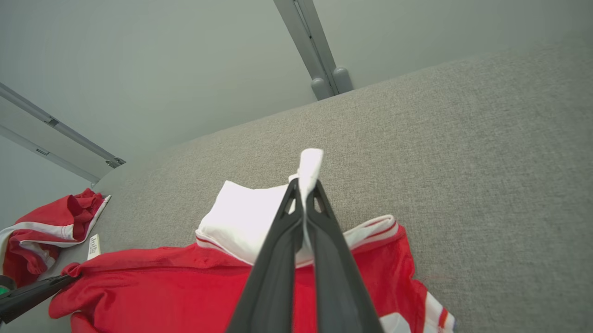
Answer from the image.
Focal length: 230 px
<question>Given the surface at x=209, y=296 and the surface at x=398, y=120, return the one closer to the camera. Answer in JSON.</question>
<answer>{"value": "surface at x=209, y=296"}</answer>
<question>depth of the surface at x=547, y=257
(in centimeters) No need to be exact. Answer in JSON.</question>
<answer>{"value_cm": 13}</answer>
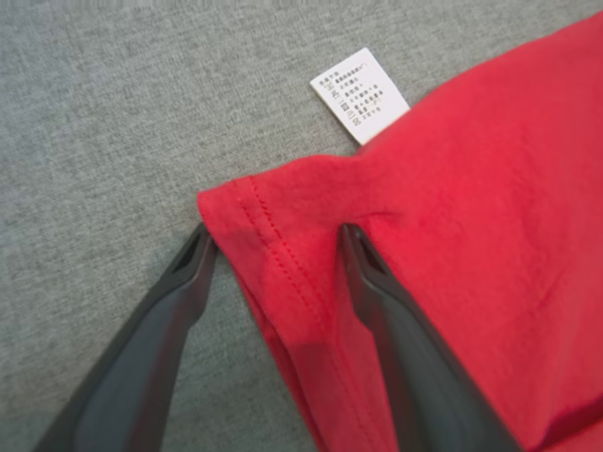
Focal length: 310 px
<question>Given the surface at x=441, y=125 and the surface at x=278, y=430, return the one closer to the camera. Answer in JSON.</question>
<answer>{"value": "surface at x=278, y=430"}</answer>
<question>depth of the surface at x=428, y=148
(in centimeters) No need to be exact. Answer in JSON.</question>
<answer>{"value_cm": 11}</answer>
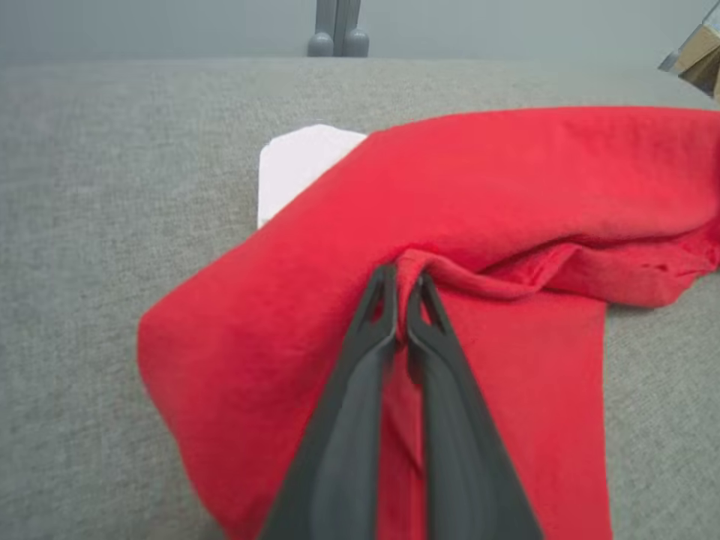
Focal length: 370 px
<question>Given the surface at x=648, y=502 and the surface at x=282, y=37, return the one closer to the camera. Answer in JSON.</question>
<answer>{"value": "surface at x=648, y=502"}</answer>
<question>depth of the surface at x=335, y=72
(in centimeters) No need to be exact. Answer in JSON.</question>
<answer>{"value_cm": 25}</answer>
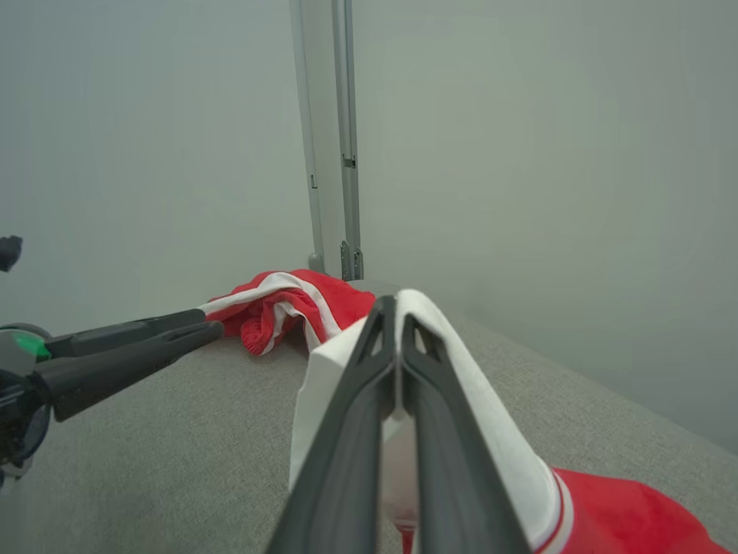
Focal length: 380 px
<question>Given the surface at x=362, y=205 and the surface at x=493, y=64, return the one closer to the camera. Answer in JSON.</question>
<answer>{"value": "surface at x=493, y=64"}</answer>
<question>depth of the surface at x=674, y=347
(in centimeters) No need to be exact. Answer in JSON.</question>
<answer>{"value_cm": 51}</answer>
